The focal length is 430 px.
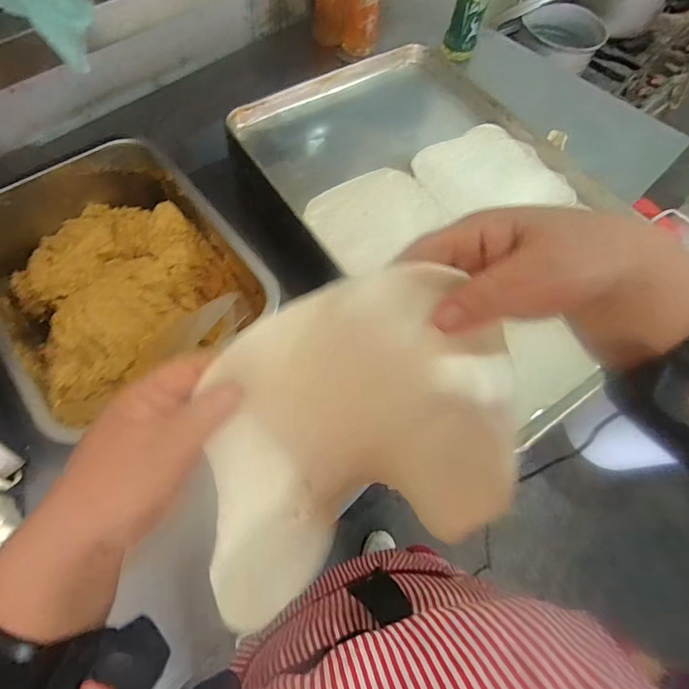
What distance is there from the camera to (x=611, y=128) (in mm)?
818

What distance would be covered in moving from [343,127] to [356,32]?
305mm

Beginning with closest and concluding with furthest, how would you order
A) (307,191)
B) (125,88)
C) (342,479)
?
1. (342,479)
2. (307,191)
3. (125,88)

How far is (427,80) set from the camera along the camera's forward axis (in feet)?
2.407

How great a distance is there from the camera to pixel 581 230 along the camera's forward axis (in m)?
0.203

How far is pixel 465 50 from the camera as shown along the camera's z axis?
0.896 meters

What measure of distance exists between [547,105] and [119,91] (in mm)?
853

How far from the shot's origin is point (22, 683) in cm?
20.7

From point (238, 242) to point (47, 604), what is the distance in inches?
14.19

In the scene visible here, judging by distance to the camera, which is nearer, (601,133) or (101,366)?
(101,366)

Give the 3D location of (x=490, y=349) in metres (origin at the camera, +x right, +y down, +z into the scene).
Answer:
(0.074, 0.002, 0.229)

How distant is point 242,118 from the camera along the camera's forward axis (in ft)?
2.053

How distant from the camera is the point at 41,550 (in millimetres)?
209

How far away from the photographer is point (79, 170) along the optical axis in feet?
1.694

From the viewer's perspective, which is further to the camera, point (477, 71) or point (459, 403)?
point (477, 71)

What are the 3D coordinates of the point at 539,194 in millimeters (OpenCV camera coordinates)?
(278, -218, 629)

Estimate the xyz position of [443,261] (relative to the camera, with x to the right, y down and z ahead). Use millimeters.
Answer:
(47, -41, 211)

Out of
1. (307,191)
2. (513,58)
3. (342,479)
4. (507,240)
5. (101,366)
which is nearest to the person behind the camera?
(507,240)

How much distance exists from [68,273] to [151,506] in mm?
400

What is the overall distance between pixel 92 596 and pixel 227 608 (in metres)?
0.071

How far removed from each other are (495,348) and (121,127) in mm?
909

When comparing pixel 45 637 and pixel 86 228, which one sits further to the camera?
pixel 86 228

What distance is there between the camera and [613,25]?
1.448 meters
